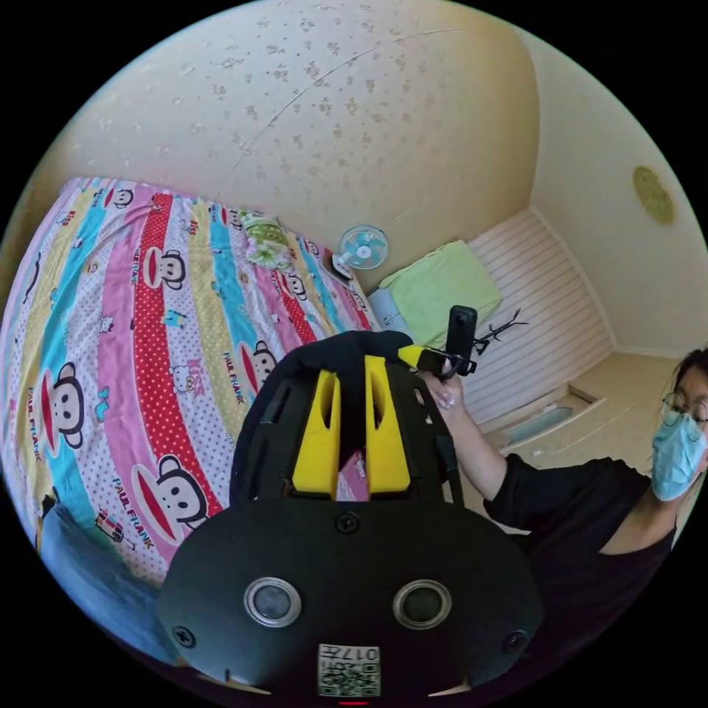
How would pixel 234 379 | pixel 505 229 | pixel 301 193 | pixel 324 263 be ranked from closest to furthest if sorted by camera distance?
pixel 234 379, pixel 301 193, pixel 324 263, pixel 505 229

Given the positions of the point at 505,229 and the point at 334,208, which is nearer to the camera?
the point at 334,208

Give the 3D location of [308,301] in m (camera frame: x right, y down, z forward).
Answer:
(-0.223, -0.280, 0.916)

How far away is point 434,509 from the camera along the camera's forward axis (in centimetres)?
4.9

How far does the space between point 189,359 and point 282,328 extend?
357 mm

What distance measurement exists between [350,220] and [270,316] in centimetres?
94.7

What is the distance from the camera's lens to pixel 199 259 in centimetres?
52.7

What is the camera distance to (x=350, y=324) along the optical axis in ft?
3.660

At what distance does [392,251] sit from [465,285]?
0.769 m

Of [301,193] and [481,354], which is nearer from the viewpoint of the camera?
[301,193]

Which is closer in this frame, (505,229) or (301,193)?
(301,193)

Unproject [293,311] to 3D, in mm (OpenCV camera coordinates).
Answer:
(-259, -207, 811)

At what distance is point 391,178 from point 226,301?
3.838 ft

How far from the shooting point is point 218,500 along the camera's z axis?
320 millimetres

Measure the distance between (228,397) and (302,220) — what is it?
108.7cm

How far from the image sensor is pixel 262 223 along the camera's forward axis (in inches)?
31.29

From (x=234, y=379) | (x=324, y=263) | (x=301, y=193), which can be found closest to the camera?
(x=234, y=379)

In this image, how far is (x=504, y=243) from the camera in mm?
1762

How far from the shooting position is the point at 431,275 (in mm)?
1868

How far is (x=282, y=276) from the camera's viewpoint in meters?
0.845

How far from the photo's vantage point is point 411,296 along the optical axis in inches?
76.55

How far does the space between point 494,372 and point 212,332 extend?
2354mm

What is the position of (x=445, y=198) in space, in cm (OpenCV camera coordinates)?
(67.7, -126.1, 121.2)
